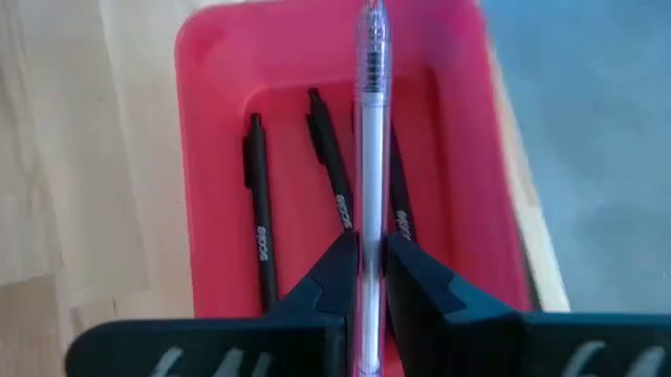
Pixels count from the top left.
- the pink-red bin seen at column 200, row 126 distance from lens (cm): 14.9
- closer: pixel column 629, row 44 or pixel column 503, row 254: pixel column 503, row 254
- 3D distance between the pink-red bin seen at column 200, row 126 and pixel column 339, row 208 (cm): 8.7
- pixel column 96, row 282 depth (from camera) (cm): 19.4
- depth to pixel column 168, row 67 (cm): 20.6
- Euclidean pixel column 96, row 282–pixel column 255, row 159 (cm): 11.5
- 3D dist pixel column 168, row 67 to pixel column 629, row 44 (cm): 78.8
